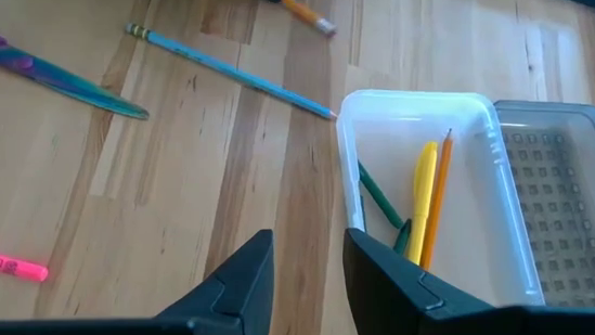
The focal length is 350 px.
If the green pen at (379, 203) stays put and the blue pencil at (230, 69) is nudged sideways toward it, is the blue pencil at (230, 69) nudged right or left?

right

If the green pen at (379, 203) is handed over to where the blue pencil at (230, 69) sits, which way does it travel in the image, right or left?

left

